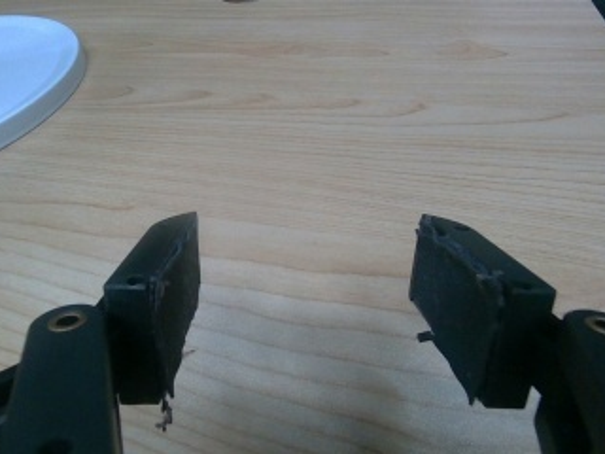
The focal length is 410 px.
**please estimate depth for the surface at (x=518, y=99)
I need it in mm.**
approximately 222 mm

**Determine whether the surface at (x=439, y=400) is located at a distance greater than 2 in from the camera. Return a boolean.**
true

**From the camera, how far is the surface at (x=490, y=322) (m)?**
approximately 0.073 m

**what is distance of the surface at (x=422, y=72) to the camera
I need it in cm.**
approximately 24.3 cm

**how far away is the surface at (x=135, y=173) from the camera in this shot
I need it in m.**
approximately 0.190 m

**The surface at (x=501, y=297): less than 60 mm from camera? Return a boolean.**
false

